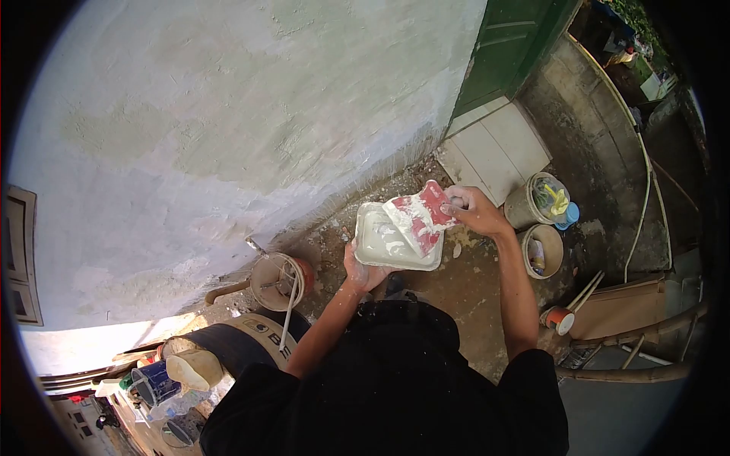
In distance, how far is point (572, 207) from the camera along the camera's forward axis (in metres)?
1.179

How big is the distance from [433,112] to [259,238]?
1063 millimetres

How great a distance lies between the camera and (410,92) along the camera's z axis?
2.394 ft

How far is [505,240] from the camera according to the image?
1.111ft

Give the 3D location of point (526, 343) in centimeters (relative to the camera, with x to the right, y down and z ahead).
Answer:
(29.3, 20.5, 30.2)

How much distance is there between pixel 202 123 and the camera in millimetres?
374

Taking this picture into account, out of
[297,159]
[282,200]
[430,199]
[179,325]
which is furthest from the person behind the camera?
[179,325]

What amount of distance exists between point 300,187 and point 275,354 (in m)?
0.760

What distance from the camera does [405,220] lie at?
415 millimetres

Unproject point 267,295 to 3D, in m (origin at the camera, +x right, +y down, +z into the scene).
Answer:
(-0.564, 0.397, 1.257)

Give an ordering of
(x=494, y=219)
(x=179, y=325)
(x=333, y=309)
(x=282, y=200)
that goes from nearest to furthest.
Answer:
(x=494, y=219)
(x=333, y=309)
(x=282, y=200)
(x=179, y=325)

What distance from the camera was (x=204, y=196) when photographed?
0.587 meters

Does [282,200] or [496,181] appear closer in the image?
[282,200]

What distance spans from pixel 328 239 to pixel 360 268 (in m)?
1.124

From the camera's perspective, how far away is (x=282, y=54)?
1.156 ft

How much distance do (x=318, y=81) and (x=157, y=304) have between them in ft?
4.581

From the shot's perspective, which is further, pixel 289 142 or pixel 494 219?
pixel 289 142

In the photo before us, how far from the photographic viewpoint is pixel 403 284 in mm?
1418

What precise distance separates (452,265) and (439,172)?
2.085ft

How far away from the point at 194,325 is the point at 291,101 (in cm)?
207.1

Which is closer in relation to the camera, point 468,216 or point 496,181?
point 468,216

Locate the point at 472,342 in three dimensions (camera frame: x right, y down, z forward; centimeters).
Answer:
(75.1, 77.3, 132.4)

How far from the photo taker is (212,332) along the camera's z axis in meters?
0.722
